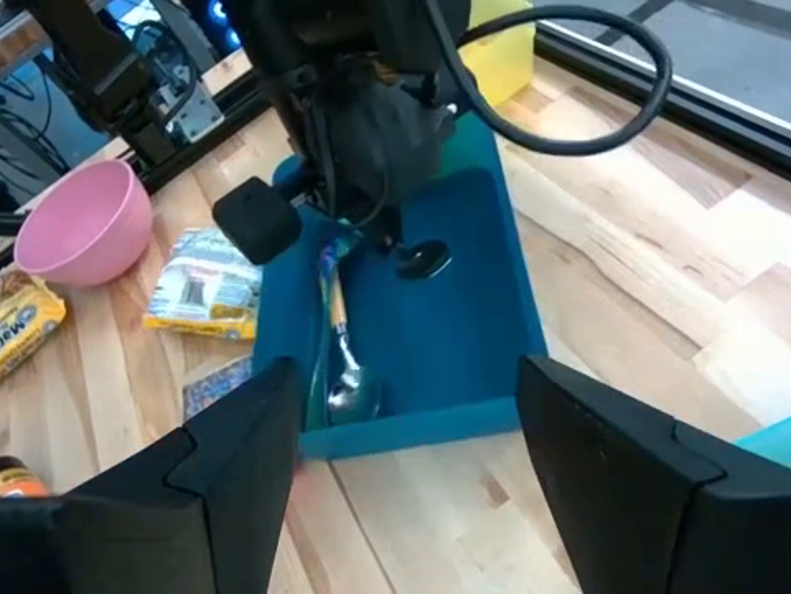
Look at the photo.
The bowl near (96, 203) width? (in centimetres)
The bowl near (96, 203): about 13.1 cm.
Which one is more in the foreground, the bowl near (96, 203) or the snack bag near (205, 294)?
The snack bag, it seems.
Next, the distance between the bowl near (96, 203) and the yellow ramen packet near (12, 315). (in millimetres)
Looks like 147 mm.
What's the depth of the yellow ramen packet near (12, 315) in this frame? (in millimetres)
Around 551 mm.
